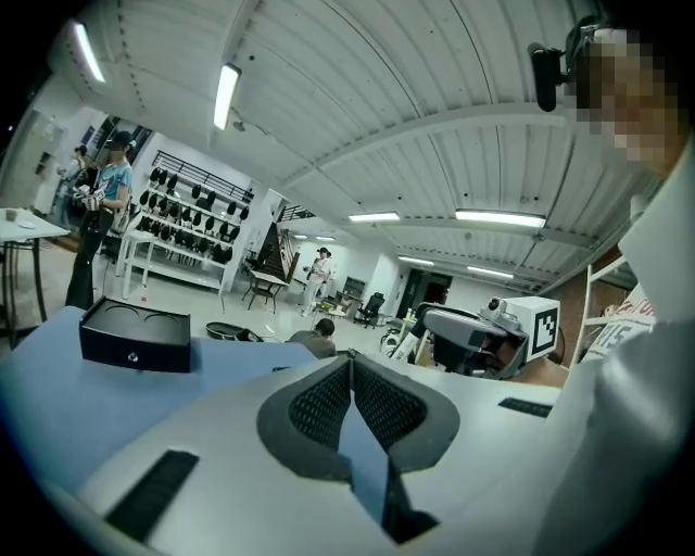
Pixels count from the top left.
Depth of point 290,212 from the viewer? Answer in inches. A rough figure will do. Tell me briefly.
The depth of point 290,212 is 213in.
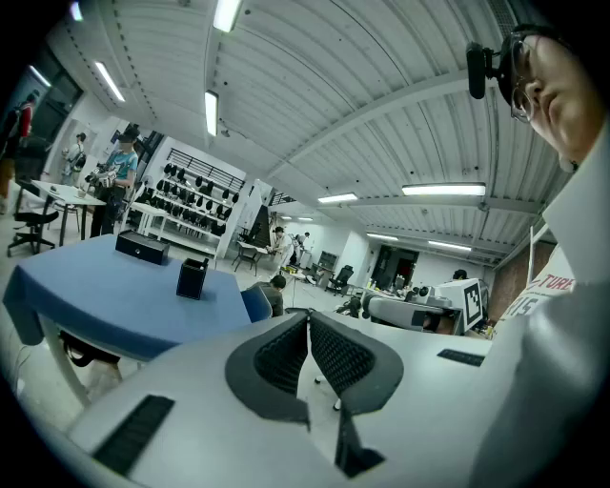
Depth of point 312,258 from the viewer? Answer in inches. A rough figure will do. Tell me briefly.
The depth of point 312,258 is 215in.
